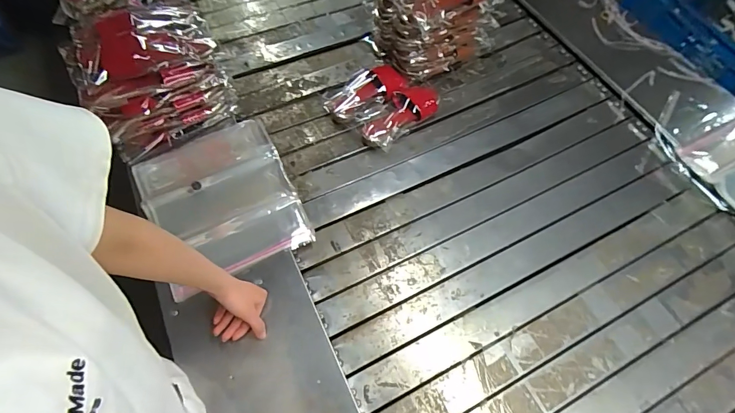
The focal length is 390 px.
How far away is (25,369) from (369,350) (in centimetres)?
51.3

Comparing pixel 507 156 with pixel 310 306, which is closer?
pixel 310 306

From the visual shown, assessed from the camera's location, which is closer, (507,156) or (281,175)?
(281,175)

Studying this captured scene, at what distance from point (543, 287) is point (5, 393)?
2.400 ft

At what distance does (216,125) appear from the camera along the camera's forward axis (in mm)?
843

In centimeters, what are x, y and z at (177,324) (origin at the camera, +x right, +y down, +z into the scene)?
(-32.4, 20.2, 65.7)

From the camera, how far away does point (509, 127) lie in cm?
89.3

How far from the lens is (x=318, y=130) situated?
0.89 meters

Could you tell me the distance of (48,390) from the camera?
209mm

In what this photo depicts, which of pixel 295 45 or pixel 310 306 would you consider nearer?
pixel 310 306

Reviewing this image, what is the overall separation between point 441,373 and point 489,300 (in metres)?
0.16

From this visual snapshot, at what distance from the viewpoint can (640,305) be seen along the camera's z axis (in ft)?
2.29

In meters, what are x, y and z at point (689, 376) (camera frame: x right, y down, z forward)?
(0.537, 0.284, 0.644)

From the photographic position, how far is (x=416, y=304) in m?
0.70

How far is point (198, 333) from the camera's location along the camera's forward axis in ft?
2.16

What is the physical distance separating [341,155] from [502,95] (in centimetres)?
42.5

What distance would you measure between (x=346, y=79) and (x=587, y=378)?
2.584ft

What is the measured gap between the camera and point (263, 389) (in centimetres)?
61.5

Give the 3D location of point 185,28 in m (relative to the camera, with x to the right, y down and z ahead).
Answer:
(-0.368, -0.360, 0.782)

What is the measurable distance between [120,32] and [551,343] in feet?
3.17

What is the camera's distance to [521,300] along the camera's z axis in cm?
70.3

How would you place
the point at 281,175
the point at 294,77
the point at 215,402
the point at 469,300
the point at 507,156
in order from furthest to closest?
the point at 294,77, the point at 507,156, the point at 281,175, the point at 469,300, the point at 215,402

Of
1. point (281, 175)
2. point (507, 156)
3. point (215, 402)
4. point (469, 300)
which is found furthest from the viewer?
point (507, 156)
